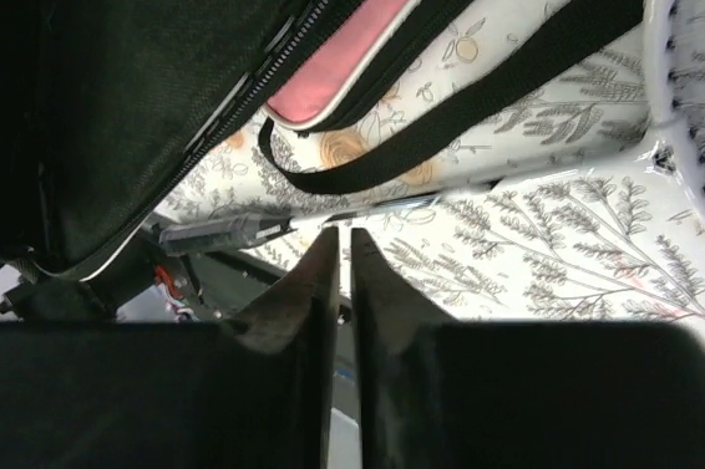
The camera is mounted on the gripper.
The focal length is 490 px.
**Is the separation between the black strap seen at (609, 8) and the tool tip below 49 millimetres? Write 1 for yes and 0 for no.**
0

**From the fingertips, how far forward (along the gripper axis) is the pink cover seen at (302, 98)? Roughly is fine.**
8 centimetres

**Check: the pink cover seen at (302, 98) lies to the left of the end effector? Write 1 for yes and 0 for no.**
1

